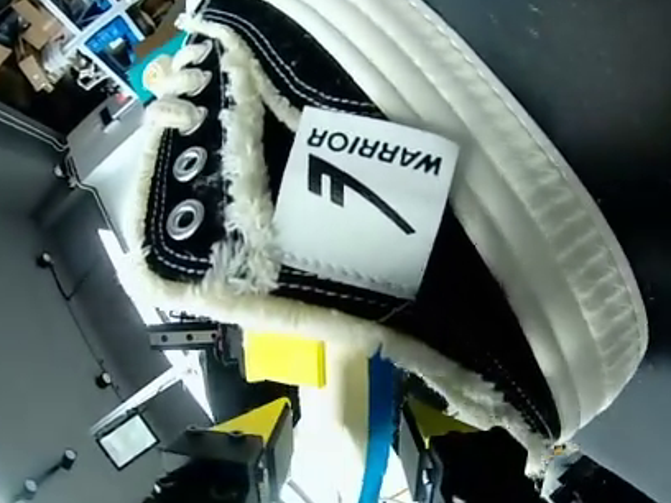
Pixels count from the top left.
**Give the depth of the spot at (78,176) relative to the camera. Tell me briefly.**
The spot at (78,176) sits about 268.5 cm away.

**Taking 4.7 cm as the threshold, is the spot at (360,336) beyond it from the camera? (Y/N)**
Y

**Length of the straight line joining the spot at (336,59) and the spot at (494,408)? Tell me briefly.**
Just about 9.7 cm.

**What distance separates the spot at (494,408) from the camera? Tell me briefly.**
7.3 cm from the camera.

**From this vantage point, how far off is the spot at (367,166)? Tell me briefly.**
7.3 cm, roughly.

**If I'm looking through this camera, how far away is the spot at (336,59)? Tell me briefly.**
8.0 cm.

